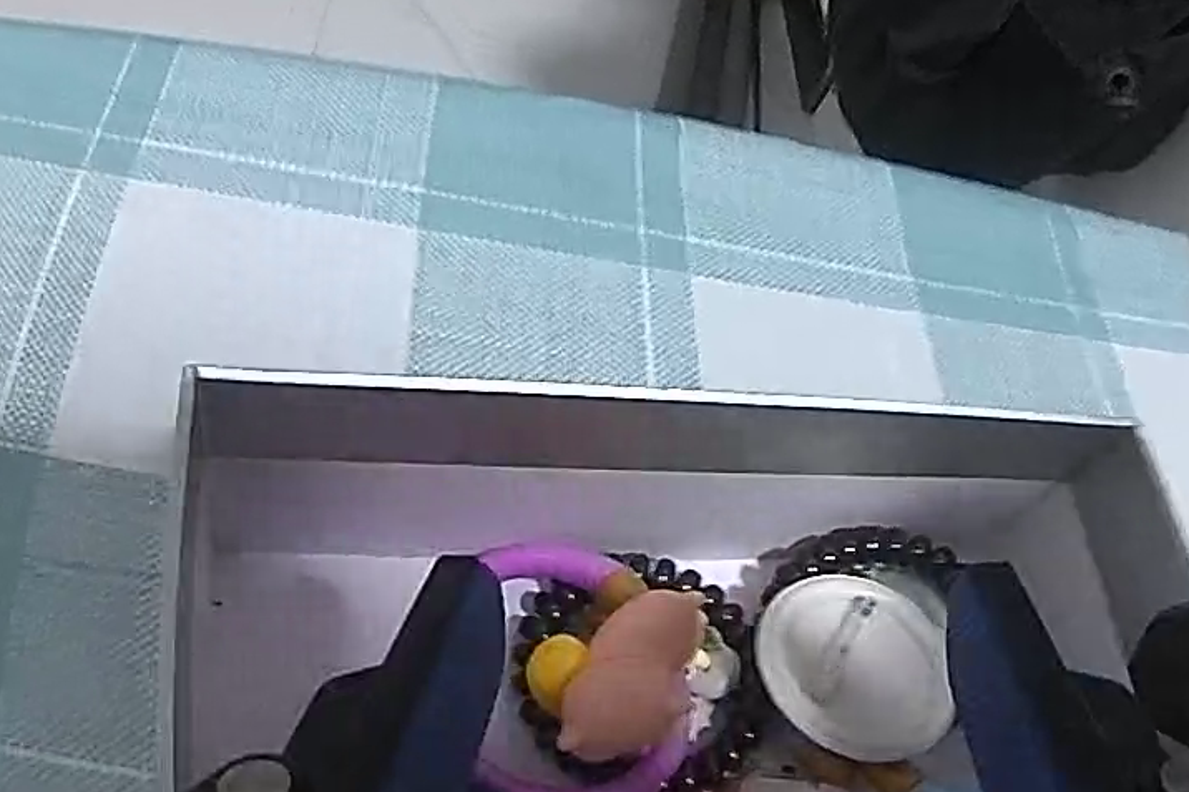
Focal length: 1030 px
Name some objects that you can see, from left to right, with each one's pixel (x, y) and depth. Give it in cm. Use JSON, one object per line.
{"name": "white round lid", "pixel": [856, 664], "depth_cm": 19.0}
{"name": "black beaded bracelet", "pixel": [857, 550], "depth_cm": 21.3}

